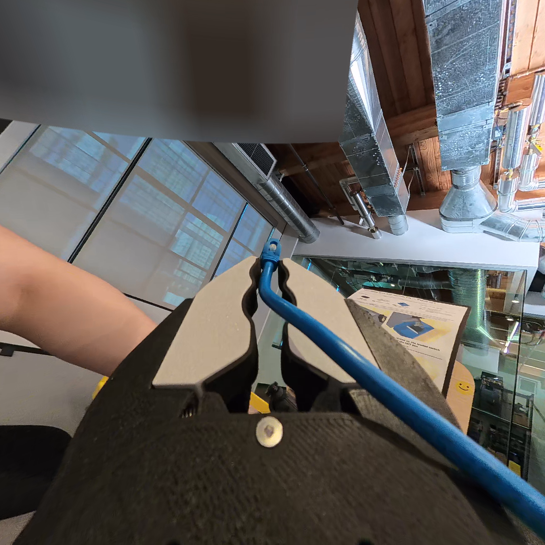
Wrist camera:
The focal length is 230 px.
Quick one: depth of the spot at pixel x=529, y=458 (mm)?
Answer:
4418
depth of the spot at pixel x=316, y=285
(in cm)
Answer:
10.4
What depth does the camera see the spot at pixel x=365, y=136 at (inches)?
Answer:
75.8
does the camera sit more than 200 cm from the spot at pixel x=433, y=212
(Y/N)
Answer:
Y
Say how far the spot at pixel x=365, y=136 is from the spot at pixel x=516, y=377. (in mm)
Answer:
5447
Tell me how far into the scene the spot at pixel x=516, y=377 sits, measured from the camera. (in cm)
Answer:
429.3
